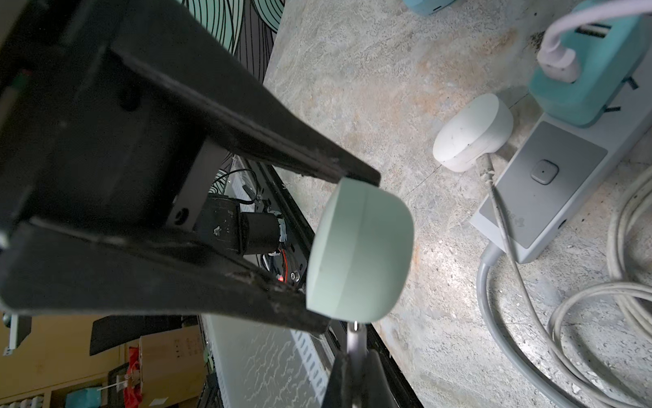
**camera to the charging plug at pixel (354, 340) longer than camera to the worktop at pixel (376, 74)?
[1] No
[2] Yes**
1

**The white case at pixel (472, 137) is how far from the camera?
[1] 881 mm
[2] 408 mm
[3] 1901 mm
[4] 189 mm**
4

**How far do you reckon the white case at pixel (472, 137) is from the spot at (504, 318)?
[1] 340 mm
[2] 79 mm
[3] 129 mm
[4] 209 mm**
3

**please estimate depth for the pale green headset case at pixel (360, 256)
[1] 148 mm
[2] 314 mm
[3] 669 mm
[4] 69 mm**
4

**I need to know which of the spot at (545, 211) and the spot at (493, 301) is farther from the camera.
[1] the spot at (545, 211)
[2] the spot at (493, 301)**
2

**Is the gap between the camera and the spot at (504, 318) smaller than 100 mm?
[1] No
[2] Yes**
1

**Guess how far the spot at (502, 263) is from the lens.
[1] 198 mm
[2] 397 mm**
1

